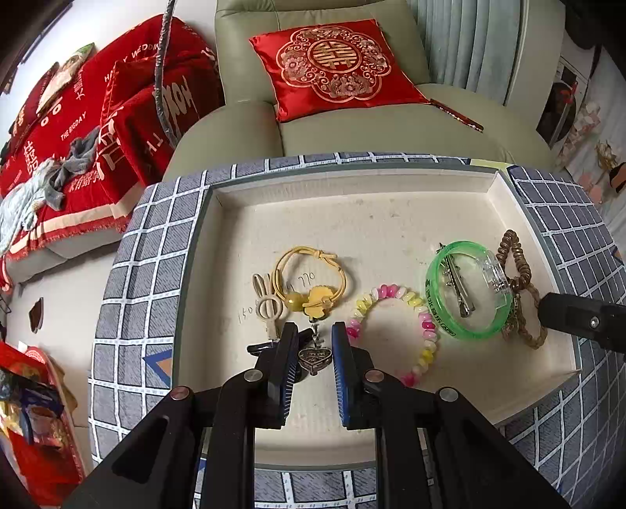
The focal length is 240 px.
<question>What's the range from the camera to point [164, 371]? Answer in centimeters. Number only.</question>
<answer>15.0</answer>
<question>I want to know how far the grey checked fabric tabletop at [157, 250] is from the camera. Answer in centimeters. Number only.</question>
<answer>21.0</answer>
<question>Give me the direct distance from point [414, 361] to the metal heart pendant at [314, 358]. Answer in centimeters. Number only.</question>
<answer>6.4</answer>
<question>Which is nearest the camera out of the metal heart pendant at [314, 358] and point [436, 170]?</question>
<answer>metal heart pendant at [314, 358]</answer>
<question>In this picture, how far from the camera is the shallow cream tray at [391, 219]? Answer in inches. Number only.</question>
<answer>7.7</answer>
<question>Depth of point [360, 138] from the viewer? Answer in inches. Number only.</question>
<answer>16.8</answer>
